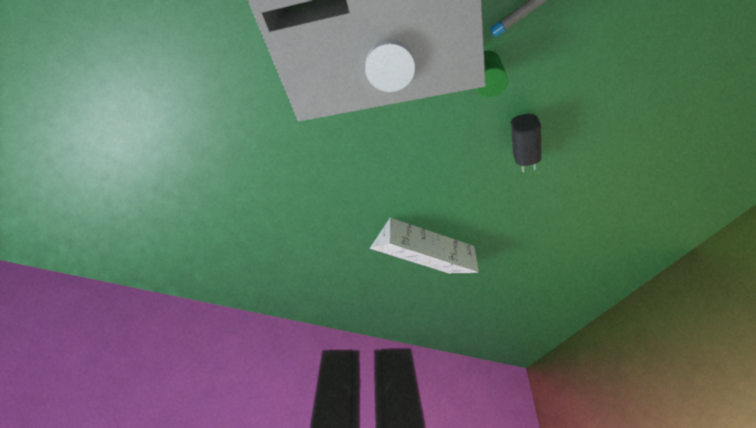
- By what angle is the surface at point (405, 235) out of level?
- 90°.
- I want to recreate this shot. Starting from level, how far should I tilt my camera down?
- 45°.
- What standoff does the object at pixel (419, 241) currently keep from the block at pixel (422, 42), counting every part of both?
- 8 inches.
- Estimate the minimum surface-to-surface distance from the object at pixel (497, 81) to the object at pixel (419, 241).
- 9 inches.
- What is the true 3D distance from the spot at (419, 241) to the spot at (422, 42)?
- 12 inches.
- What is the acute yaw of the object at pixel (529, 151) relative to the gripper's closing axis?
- 73°.
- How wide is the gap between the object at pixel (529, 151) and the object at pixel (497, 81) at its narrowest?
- 2 inches.
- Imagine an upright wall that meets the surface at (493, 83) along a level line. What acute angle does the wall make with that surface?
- 90°.
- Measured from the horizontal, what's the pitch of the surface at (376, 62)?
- 0°.
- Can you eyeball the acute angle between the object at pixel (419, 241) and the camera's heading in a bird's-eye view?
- 68°.
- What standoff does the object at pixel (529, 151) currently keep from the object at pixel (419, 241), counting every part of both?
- 6 inches.
